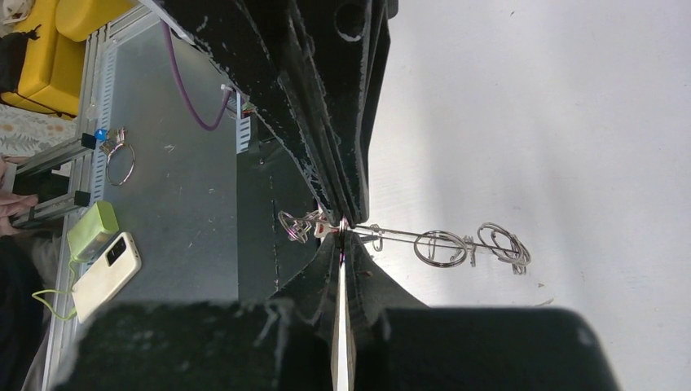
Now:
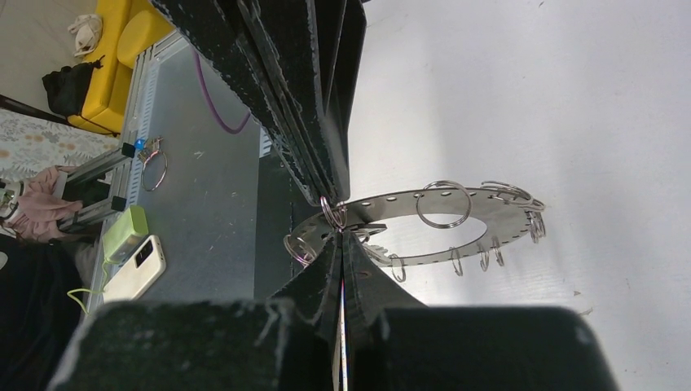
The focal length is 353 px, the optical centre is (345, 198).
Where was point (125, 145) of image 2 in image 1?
[85, 135]
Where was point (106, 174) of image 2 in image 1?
[62, 166]
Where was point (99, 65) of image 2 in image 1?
[34, 36]
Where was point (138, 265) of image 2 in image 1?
[111, 263]
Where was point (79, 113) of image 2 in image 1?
[15, 90]
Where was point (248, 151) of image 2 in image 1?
[225, 147]
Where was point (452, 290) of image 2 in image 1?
[431, 284]
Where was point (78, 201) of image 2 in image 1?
[33, 195]
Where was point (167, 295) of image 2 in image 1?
[145, 293]
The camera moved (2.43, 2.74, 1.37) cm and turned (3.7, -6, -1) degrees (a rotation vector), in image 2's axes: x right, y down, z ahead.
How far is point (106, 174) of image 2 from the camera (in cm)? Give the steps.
Match in image 1: (62, 166)
Lens distortion: small
With the camera's turn undone = (62, 166) rotated by (-3.7, 6, 1) degrees = (120, 186)
Shift in x = 120 - 106 = 14 px
Pixels from centre = 120 - 345 = -225 px
Depth = (focal length * move right - pixels from centre * move ahead) / shift = (353 * 2.43 - (-225) * 1.37) / 14 = (857.79 - (-308.25)) / 14 = 1166.04 / 14 = 83.3 cm
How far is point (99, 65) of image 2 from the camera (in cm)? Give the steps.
Match in image 1: (34, 36)
Lens distortion: small
With the camera's turn undone = (34, 36) rotated by (-3.7, 6, 1) degrees = (103, 70)
Shift in y = 70 - 65 = 5 px, too small to triangulate
Depth by eye ≈ 220.8 cm
